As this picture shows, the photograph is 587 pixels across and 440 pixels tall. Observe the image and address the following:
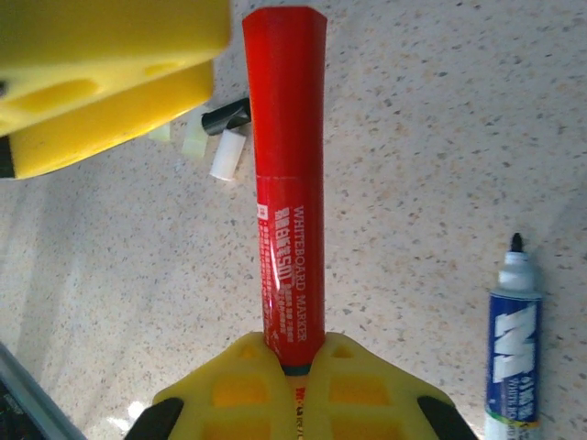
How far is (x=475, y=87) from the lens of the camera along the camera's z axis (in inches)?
6.41

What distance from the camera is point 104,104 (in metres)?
0.100

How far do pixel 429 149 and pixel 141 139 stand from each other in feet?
0.771

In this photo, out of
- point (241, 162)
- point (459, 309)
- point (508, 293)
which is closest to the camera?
point (508, 293)

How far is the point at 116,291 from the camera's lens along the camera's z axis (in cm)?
32.2

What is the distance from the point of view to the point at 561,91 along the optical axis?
14.5cm

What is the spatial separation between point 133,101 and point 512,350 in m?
0.160

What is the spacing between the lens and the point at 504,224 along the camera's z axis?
0.513ft

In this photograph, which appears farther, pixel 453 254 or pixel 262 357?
pixel 453 254

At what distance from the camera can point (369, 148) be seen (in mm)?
191

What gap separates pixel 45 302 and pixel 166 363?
0.711 feet

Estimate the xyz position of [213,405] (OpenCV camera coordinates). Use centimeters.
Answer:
(-1.4, 3.1, 6.1)

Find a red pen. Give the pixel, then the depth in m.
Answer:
(293, 266), 0.074 m

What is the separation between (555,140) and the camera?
0.147 meters

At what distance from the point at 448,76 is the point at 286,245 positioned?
0.467 ft

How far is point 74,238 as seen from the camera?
14.32 inches

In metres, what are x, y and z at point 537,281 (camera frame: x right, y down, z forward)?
(0.102, 0.025, 0.150)

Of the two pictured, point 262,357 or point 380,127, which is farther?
point 380,127
